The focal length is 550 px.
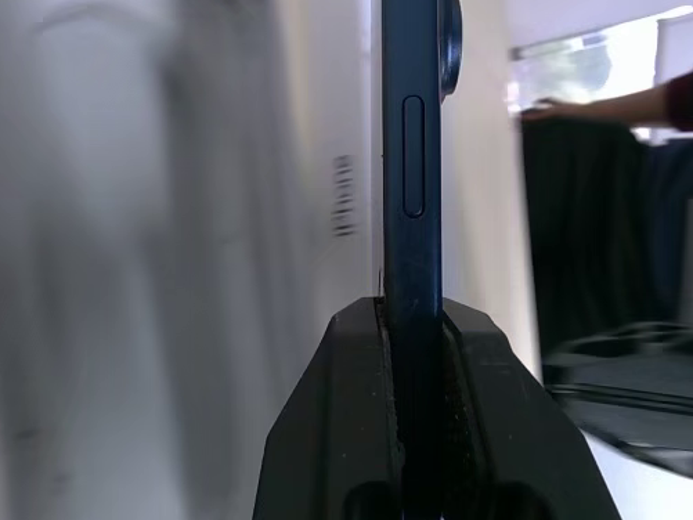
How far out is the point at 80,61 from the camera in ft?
0.400

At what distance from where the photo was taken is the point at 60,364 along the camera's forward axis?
0.110m

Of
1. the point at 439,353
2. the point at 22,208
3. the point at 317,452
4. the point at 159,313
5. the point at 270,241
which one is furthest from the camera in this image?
the point at 270,241

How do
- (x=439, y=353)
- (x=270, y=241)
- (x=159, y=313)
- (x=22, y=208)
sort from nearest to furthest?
(x=439, y=353), (x=22, y=208), (x=159, y=313), (x=270, y=241)

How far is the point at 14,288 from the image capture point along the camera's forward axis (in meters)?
0.103

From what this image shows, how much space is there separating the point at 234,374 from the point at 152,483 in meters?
0.038

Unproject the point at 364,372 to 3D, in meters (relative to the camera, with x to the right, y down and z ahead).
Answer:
(0.002, 0.015, 0.070)

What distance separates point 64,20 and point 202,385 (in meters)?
0.093

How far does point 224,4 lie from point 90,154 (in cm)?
7.6

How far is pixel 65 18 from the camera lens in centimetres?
11.9

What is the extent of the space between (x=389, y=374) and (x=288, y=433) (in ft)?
0.051

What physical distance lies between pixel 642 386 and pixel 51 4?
0.142m

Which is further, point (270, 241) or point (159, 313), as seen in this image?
point (270, 241)

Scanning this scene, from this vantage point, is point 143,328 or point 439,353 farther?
point 143,328

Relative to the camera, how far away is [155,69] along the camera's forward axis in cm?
14.2

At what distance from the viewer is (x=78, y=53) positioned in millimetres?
121

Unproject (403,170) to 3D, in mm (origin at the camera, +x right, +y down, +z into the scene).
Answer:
(8, -13, 81)

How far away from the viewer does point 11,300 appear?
0.335 ft

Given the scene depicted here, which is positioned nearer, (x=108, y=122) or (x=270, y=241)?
(x=108, y=122)

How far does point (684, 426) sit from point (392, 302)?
68 millimetres

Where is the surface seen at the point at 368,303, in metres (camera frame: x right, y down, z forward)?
(0.004, 0.007, 0.090)

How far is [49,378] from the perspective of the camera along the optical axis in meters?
0.107

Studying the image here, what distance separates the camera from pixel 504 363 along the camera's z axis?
71 mm
